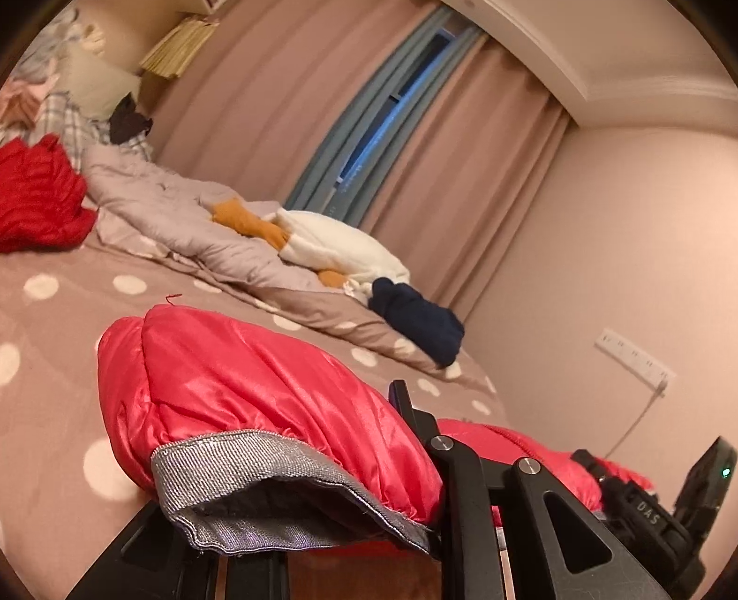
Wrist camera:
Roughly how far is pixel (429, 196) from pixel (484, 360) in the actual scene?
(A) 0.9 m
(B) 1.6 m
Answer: A
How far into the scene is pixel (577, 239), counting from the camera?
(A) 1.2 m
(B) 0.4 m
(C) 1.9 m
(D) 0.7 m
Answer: A
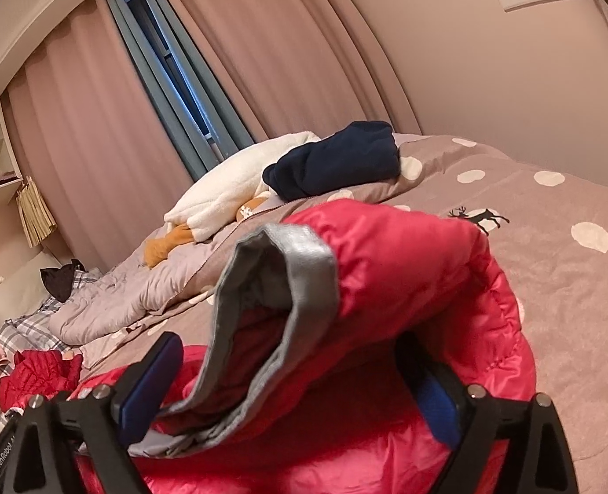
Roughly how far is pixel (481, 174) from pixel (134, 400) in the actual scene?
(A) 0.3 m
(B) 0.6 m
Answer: B
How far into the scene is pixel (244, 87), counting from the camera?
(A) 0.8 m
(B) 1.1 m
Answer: B
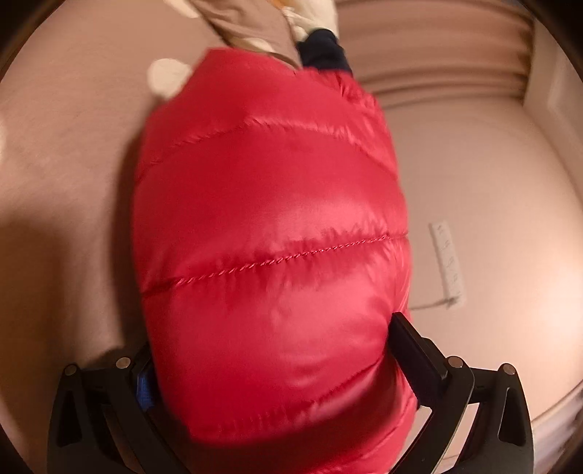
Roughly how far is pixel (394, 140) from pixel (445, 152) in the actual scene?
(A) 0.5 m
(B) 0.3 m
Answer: B
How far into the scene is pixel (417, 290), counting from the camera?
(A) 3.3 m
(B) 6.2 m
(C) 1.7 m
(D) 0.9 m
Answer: D
